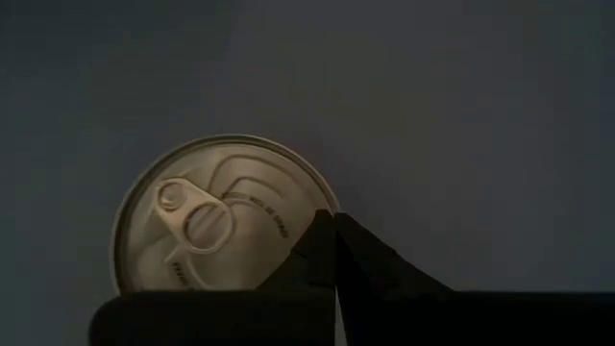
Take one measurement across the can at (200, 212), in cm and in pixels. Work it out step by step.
True span ≈ 8.6 cm
Endpoints: (117, 215), (337, 209)
Span in the image = √((337 - 117)² + (215 - 209)²) = 220 px
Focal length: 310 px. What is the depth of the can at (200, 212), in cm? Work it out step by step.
Depth = focal length × true span / span in the image = 310 × 8.6 / 220 = 12.1 cm
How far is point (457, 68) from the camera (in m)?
0.165
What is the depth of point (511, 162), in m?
0.164
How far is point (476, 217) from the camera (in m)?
0.161
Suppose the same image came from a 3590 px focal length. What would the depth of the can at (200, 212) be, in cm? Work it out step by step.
Depth = focal length × true span / span in the image = 3590 × 8.6 / 220 = 140.3 cm
